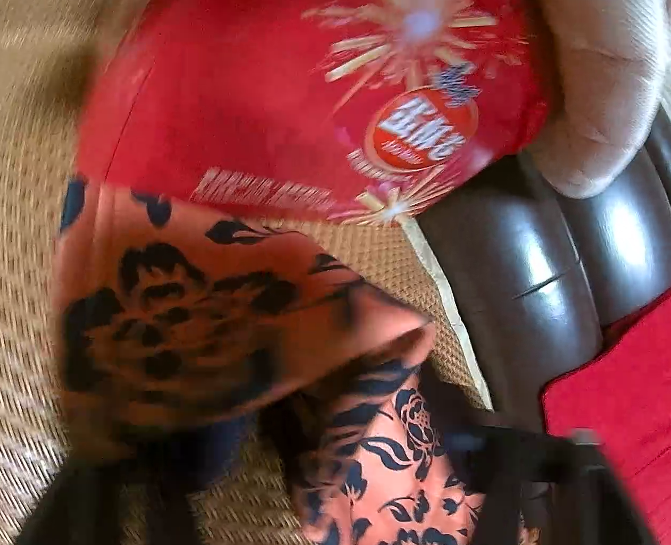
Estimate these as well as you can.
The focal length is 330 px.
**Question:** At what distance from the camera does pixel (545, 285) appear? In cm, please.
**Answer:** 33.8 cm.

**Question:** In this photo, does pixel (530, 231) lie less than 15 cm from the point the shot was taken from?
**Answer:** No.

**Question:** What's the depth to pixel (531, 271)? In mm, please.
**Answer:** 336 mm.

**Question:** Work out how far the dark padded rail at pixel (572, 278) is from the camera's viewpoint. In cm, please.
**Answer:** 33.3 cm.

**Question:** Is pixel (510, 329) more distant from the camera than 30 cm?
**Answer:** Yes.

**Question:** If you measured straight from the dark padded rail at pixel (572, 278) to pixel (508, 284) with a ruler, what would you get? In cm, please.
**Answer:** 9.8 cm.

